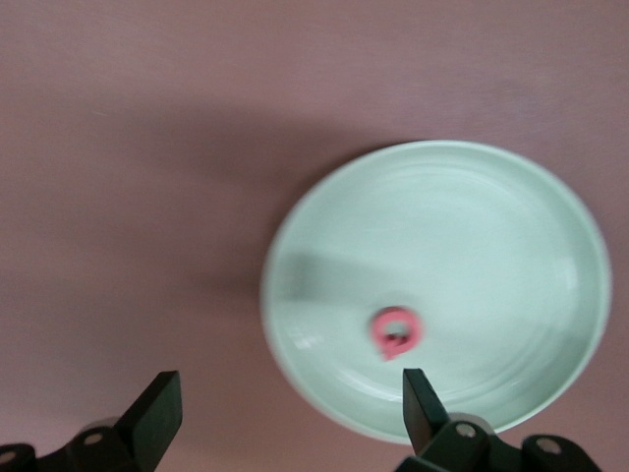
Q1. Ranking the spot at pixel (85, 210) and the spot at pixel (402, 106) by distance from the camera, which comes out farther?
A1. The spot at pixel (85, 210).

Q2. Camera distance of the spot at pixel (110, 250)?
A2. About 10.4 inches.

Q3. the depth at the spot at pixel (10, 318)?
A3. About 11.4 inches.

